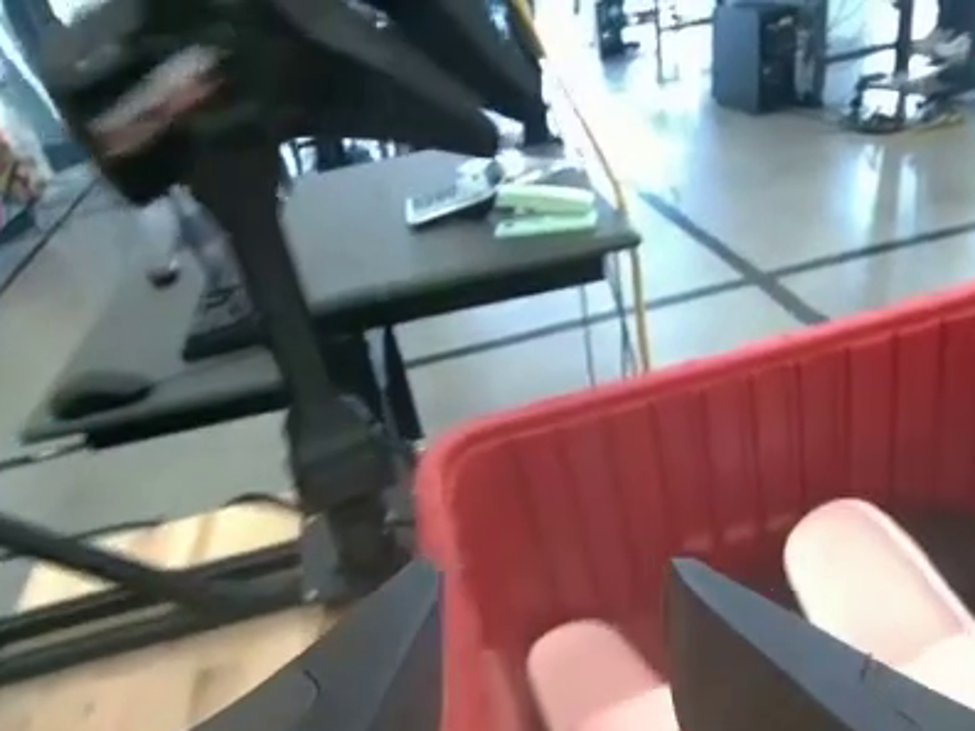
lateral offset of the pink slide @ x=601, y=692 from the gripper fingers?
62 mm to the right
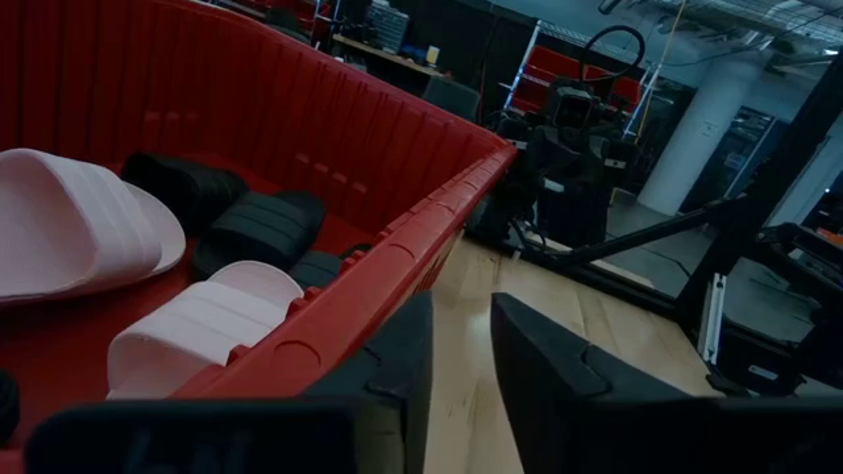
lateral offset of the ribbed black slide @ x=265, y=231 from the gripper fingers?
156 mm to the left
